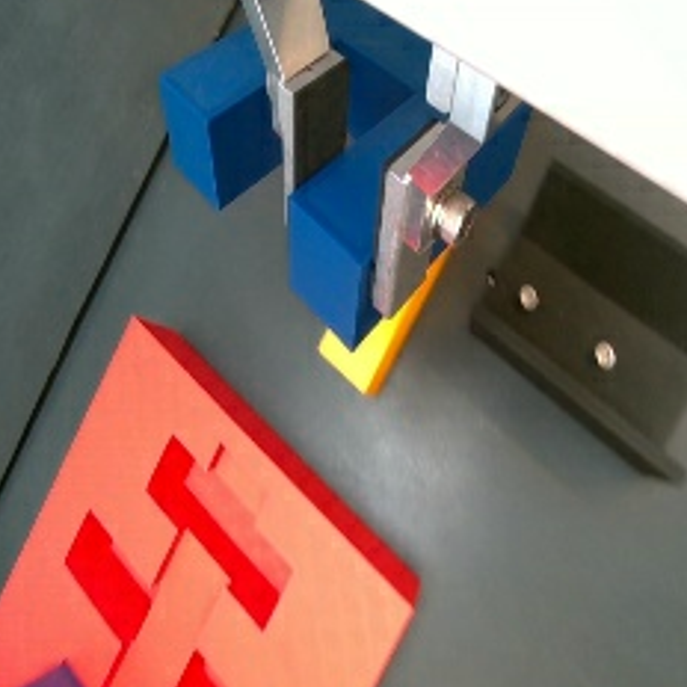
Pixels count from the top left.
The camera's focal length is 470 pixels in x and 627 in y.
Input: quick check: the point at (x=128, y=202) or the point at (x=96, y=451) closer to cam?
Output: point at (x=96, y=451)
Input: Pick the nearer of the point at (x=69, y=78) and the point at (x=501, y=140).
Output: point at (x=501, y=140)
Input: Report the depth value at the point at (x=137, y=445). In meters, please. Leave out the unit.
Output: 0.304
